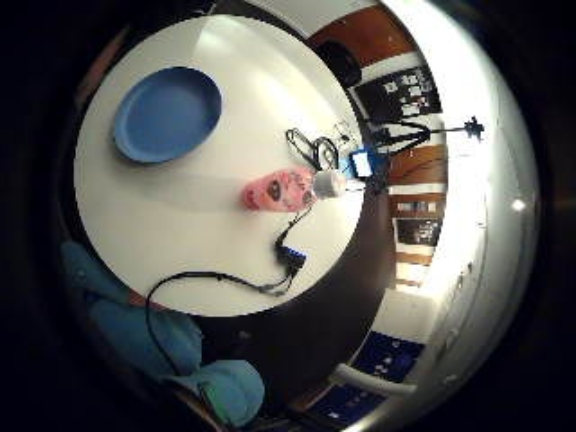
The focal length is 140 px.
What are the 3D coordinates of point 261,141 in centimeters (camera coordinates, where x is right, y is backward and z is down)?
(-7.6, -31.4, -16.7)

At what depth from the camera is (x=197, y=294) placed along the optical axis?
20.2 centimetres

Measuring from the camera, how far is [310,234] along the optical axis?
442mm

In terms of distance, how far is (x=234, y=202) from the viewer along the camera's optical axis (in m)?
0.272

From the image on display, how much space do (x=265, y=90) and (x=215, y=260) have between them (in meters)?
0.466

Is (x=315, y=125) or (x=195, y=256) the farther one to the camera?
(x=315, y=125)

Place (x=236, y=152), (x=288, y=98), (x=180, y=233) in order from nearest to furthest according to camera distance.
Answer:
(x=180, y=233), (x=236, y=152), (x=288, y=98)

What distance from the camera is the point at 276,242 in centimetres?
33.3

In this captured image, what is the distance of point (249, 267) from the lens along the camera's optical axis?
0.289 m

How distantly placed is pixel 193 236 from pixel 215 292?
0.127 m

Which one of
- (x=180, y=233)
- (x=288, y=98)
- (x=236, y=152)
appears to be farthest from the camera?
(x=288, y=98)

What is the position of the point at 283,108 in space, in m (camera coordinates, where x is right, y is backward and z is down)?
(-0.027, -0.359, -0.306)

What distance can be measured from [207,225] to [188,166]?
11.9 centimetres

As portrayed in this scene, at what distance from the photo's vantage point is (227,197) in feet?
0.860

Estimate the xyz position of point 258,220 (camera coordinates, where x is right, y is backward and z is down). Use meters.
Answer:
(-0.080, -0.315, 0.029)

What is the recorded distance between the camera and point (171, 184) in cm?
18.5

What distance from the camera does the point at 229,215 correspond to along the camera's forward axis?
26.6 cm

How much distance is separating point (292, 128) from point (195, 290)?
0.488 metres

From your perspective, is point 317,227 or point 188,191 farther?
point 317,227

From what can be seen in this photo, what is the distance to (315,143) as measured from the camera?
450 millimetres

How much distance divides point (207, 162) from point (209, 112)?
11.0 centimetres

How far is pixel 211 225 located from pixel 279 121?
329 millimetres
